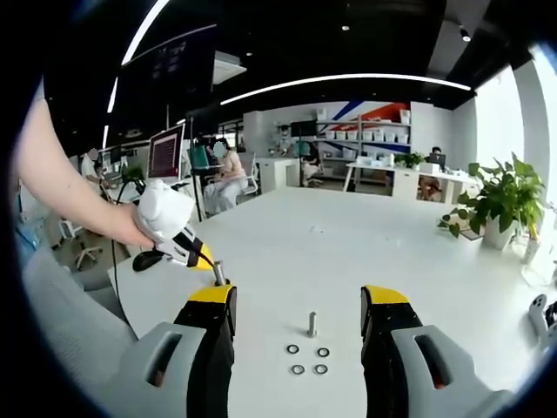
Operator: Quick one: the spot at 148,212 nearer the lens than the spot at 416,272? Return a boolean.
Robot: True
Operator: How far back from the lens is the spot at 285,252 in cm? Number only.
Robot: 50.1
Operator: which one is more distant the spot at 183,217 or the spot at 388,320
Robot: spot at 183,217
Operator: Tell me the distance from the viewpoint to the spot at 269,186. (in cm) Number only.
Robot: 432.9
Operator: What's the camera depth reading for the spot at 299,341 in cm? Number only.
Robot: 23.7
